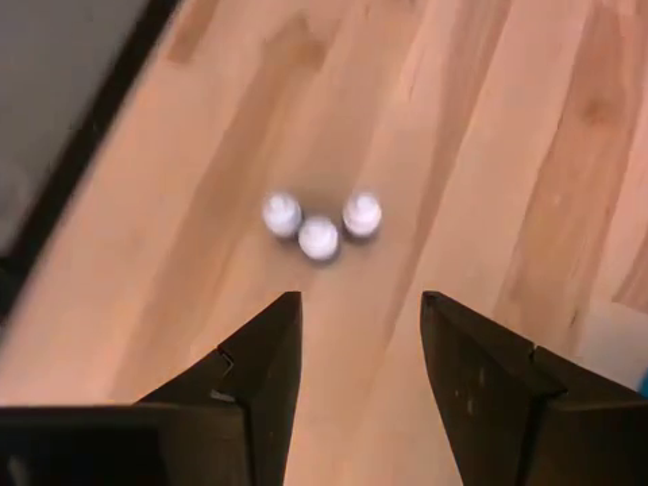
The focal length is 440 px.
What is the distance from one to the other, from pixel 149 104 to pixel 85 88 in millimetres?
40

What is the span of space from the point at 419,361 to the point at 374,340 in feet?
0.078

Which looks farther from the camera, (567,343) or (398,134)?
(398,134)

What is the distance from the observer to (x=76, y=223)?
239mm

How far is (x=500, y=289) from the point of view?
22.2 cm

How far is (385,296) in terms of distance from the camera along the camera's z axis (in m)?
0.224

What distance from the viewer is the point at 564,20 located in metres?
0.254

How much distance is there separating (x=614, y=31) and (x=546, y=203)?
0.116 m

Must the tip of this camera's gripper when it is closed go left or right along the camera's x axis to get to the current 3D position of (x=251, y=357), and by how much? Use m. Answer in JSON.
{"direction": "left", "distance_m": 0.023}

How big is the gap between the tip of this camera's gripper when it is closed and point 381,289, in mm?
117

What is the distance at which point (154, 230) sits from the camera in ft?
0.776

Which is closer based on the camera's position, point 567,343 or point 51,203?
point 567,343

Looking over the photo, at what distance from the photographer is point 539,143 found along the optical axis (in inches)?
9.38

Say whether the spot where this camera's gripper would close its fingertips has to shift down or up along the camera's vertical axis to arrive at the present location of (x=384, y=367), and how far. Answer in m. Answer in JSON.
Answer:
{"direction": "down", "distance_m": 0.043}

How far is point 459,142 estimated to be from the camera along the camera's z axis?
240mm

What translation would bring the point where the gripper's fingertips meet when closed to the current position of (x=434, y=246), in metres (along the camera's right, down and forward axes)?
(0.046, -0.017, 0.119)

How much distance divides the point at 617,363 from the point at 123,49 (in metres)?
0.319

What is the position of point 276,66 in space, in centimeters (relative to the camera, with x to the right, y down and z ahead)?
(-2.8, -10.2, 25.5)

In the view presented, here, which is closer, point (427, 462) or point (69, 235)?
point (427, 462)

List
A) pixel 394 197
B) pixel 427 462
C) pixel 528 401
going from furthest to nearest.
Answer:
pixel 394 197 > pixel 427 462 > pixel 528 401

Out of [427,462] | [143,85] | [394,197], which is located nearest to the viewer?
[427,462]

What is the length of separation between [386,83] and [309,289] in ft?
0.410

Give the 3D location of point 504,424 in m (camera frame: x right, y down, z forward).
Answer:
(0.028, 0.028, 0.068)

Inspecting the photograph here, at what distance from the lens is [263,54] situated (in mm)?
257

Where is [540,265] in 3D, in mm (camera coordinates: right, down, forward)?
(111, 11, 224)

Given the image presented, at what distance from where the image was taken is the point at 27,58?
26.2 centimetres

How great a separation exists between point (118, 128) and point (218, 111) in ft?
0.190
